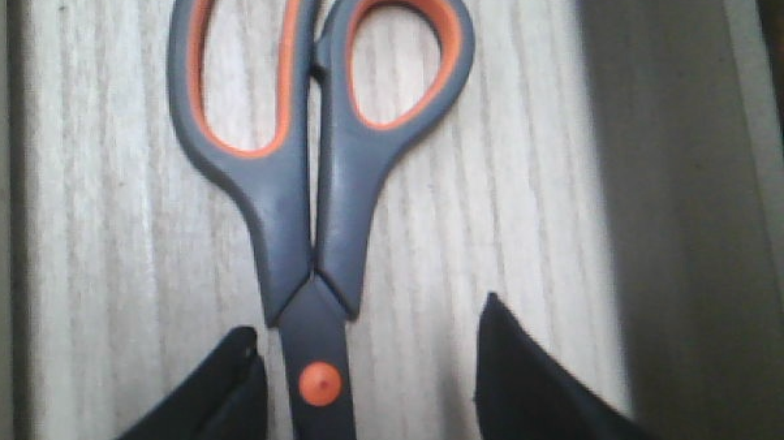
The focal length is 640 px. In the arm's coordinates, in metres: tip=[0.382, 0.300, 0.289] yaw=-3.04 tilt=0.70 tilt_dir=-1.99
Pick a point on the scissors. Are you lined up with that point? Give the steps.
Scissors: pixel (310, 281)
Where the gripper would land if lowered vertically: (324, 366)
Error right in the image ≈ -0.003 m
Error up in the image ≈ 0.019 m
Image right, in the arm's axes = (cos(yaw), sin(yaw)) = (cos(-3.04), sin(-3.04)) = (-0.995, -0.101)
Image up, in the arm's axes = (-sin(yaw), cos(yaw)) = (0.101, -0.995)
Move = error right · image right + error up · image up = -0.003 · (-0.995, -0.101) + 0.019 · (0.101, -0.995) = (0.005, -0.019) m
New position = tip + move = (0.382, 0.300) + (0.005, -0.019) = (0.387, 0.281) m
Distance to move = √(0.005² + (-0.019)²) = 0.01965 m
Lined up (within 0.02 m)? 0.01965 < 0.02, so yes
